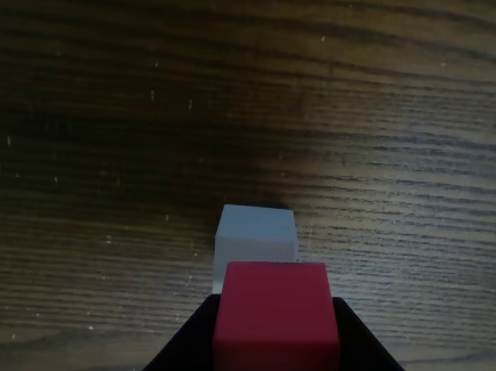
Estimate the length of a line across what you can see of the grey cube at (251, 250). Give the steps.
Actual size ≈ 2.6 cm
Endpoints: (215, 248), (296, 253)
Size in pixels = √((296 − 215)² + (253 − 248)²) = 81 px
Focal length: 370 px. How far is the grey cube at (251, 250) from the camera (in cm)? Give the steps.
Distance = focal length × actual size ÷ size in pixels = 370 × 2.6 ÷ 81 = 11.9 cm
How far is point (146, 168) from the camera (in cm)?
13.3
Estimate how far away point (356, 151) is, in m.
0.133
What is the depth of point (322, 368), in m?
0.074
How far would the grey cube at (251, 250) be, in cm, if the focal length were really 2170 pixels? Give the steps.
Distance = focal length × actual size ÷ size in pixels = 2170 × 2.6 ÷ 81 = 69.7 cm
